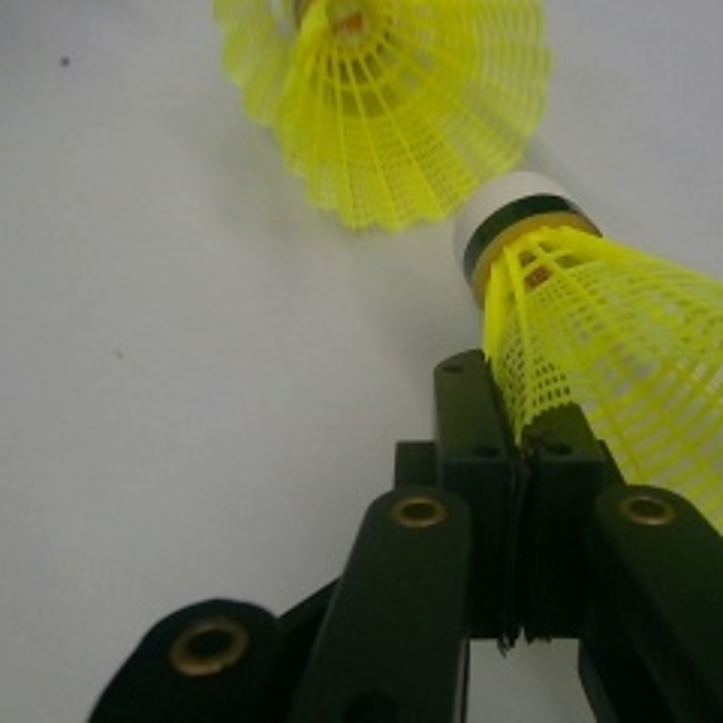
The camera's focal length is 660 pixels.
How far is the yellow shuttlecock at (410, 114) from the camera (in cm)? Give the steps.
Physical size: about 7.1 cm
Edge pixels: (251, 114), (540, 114)
Size in pixels = 540 - 251 = 289 px
Depth = focal length * physical size / size in pixels = 660 * 7.1 / 289 = 16.2 cm
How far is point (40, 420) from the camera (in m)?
0.135
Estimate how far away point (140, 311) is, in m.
0.150
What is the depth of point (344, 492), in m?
0.129
